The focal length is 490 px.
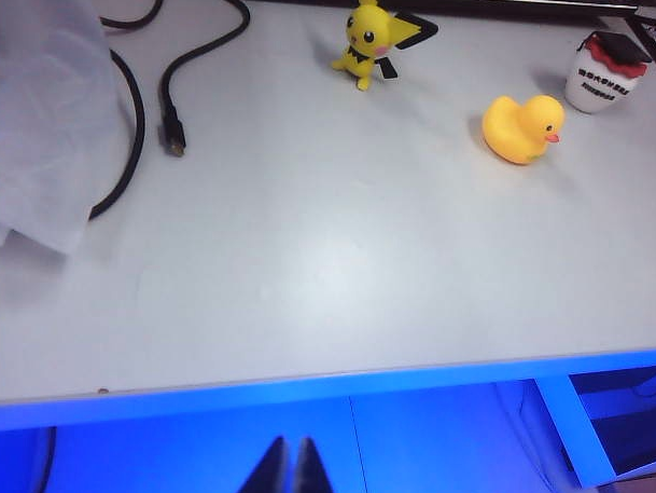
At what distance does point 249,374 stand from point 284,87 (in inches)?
7.72

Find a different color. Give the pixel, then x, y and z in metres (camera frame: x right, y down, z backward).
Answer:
(604, 73), at (0.210, -0.131, -0.368)

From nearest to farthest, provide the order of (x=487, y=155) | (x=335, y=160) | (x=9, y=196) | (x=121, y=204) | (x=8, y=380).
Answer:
(x=8, y=380) < (x=9, y=196) < (x=121, y=204) < (x=335, y=160) < (x=487, y=155)

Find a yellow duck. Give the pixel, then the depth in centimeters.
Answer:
(521, 126), 31.4 centimeters

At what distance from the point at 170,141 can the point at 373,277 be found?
0.124 m

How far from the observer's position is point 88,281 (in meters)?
0.202

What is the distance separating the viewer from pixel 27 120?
22.5 cm

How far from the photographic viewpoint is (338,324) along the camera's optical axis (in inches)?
8.62

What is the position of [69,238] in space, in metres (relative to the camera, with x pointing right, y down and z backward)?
(-0.108, -0.003, -0.208)

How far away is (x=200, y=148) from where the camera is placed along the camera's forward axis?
265 mm

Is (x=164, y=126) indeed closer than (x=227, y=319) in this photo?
No

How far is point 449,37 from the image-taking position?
0.420 m

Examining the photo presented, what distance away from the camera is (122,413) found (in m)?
0.178

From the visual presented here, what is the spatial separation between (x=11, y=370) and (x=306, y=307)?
0.367ft

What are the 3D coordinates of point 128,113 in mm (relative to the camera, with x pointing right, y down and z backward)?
(-107, -71, -267)

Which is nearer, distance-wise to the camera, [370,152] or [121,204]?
[121,204]

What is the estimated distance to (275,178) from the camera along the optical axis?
0.868ft

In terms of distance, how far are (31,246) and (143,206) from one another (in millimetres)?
48

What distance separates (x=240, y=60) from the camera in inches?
12.70
